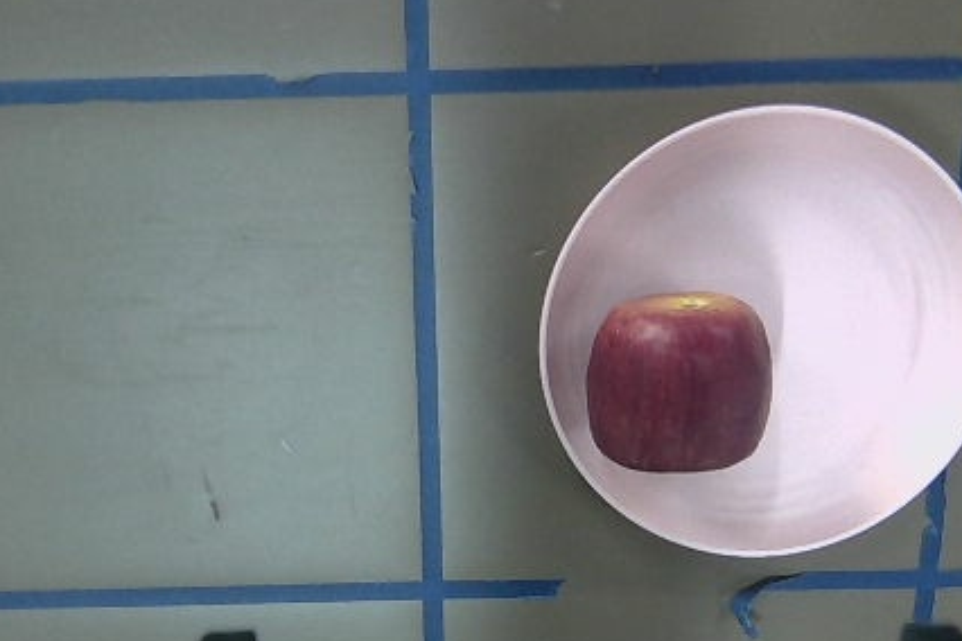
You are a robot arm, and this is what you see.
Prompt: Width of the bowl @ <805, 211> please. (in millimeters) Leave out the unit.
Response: 196

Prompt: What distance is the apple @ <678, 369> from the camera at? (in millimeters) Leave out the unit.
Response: 405

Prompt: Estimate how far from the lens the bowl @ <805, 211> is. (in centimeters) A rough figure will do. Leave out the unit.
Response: 46

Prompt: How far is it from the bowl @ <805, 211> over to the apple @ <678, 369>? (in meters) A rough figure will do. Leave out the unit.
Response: 0.11

